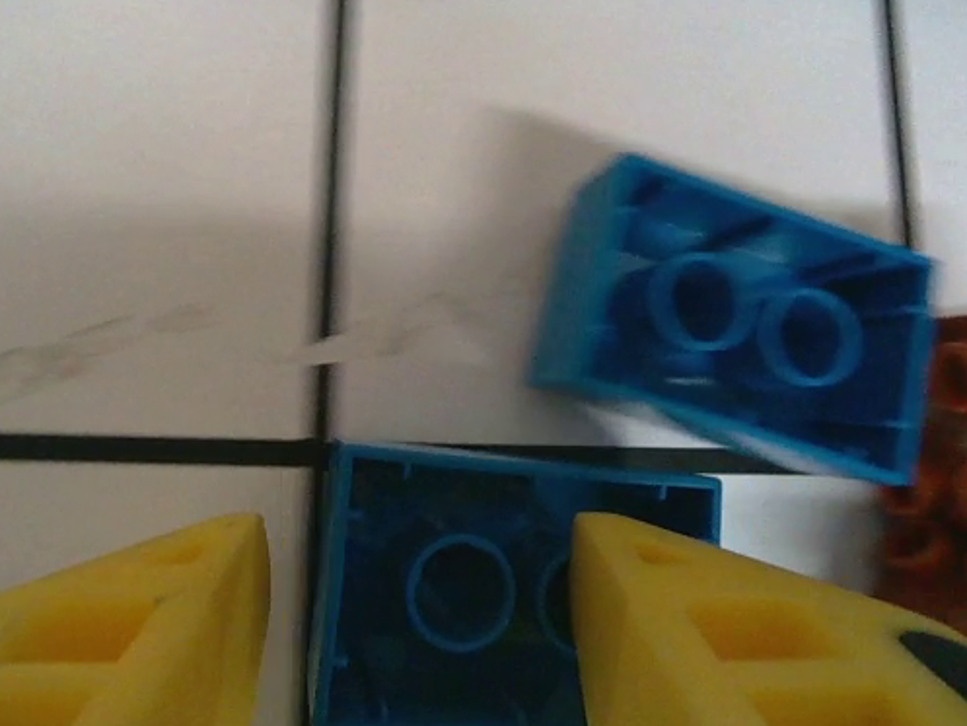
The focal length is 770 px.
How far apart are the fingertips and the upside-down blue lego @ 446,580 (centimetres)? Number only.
1.1

